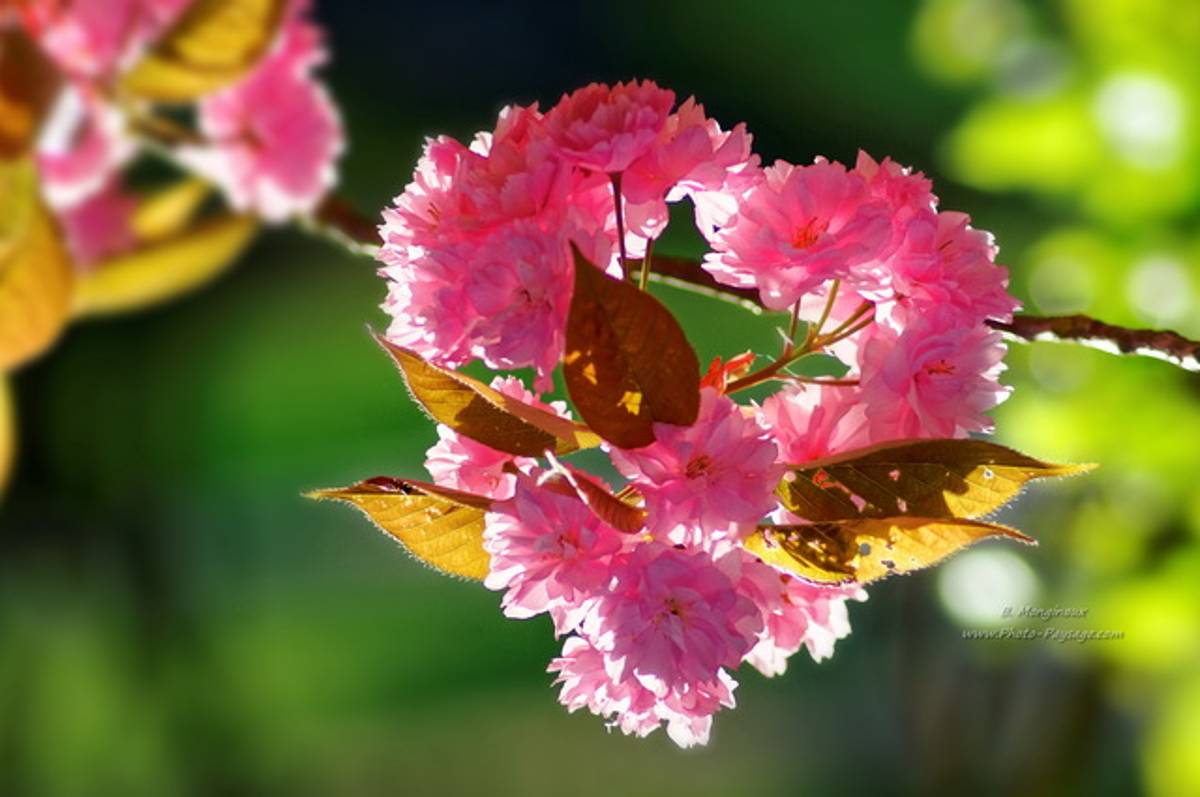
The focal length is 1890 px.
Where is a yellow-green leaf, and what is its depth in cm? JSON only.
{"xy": [914, 479], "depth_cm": 49.2}
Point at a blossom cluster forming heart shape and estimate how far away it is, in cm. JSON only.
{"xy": [722, 452], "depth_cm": 47.0}
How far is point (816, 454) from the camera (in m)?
0.51
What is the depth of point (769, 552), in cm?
50.5
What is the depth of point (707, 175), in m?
0.49
